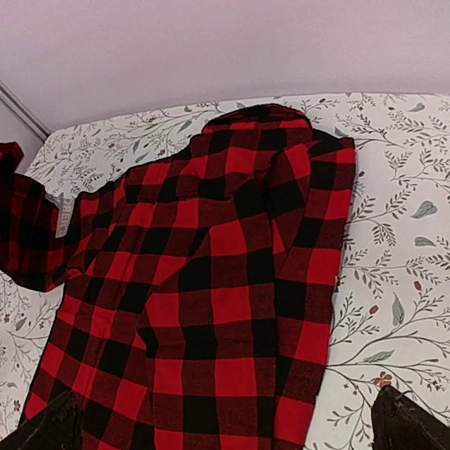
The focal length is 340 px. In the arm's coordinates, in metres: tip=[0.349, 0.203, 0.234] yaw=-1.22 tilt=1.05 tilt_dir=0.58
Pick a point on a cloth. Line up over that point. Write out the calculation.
Cloth: at (197, 265)
Spot straight below the gripper: (321, 418)
Gap right in the picture ≈ -0.110 m
Gap up in the picture ≈ 0.168 m
Picture right, in the arm's axes = (cos(yaw), sin(yaw)) = (cos(-1.22), sin(-1.22)) = (0.344, -0.939)
Picture up, in the arm's axes = (-sin(yaw), cos(yaw)) = (0.939, 0.344)
Move = gap right * picture right + gap up * picture up = -0.110 * (0.344, -0.939) + 0.168 * (0.939, 0.344) = (0.120, 0.161) m
New position = tip + move = (0.349, 0.203) + (0.120, 0.161) = (0.469, 0.364) m
Length of the move = sqrt(0.120^2 + 0.161^2) = 0.201 m
Already lined up (within 0.02 m)? 0.201 >= 0.02, so no
